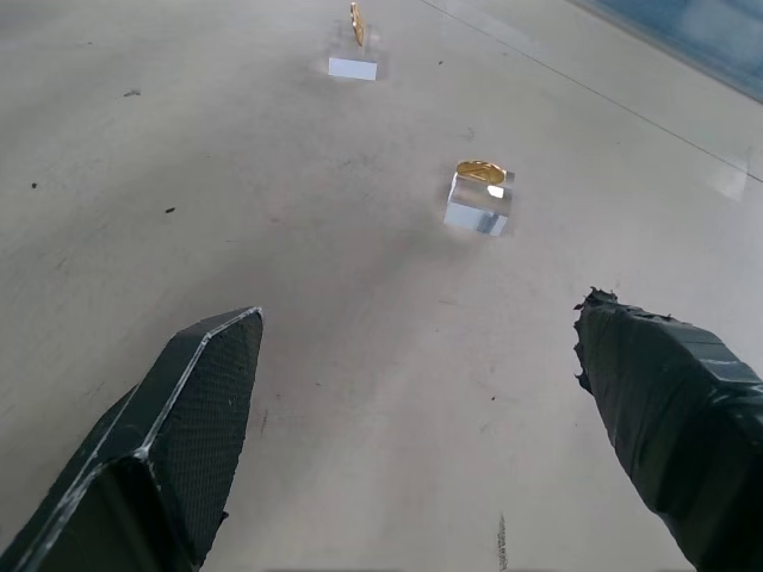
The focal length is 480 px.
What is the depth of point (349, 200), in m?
0.241
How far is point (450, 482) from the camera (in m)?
0.175
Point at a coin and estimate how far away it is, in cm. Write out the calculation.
Location: (483, 172)
Edges: (459, 164), (504, 178)
Size in pixels = √((504 − 459)² + (178 − 164)²) = 47 px
Physical size ≈ 2.5 cm
Depth = focal length × physical size / size in pixels = 480 × 2.5 / 47 = 25.5 cm
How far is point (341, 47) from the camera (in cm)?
30.3
